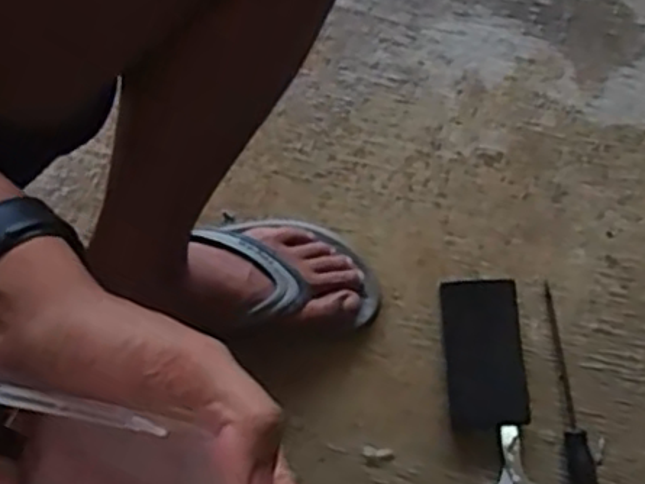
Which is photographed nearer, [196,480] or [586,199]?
[196,480]

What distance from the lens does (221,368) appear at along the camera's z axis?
284mm

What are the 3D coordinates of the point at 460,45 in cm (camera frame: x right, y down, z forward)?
(13.9, -19.9, 83.7)

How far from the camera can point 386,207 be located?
31.20 inches

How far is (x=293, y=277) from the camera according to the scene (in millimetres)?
724

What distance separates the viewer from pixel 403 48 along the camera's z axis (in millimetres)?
829

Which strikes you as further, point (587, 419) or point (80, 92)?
point (587, 419)

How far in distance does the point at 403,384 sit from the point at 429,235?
0.145m

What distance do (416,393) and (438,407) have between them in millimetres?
25

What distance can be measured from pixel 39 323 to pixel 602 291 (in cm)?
60.9

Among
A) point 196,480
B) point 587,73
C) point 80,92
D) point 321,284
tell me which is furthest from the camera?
point 587,73

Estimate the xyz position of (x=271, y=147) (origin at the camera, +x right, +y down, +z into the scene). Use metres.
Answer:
(-0.049, -0.092, 0.797)

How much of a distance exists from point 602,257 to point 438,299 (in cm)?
16.6

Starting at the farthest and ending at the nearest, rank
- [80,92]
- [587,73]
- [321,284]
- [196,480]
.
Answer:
[587,73]
[321,284]
[80,92]
[196,480]

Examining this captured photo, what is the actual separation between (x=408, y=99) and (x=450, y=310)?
214 mm

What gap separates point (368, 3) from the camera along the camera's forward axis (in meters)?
0.838

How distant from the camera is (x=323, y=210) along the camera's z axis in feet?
2.592

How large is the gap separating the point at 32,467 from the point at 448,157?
22.73 inches

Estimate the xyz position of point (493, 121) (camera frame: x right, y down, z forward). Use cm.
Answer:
(17.0, -12.0, 82.2)

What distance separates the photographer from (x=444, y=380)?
2.495 feet

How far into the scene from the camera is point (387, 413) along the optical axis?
2.451ft

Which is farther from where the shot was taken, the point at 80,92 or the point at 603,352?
the point at 603,352

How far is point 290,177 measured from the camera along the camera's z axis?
795 mm
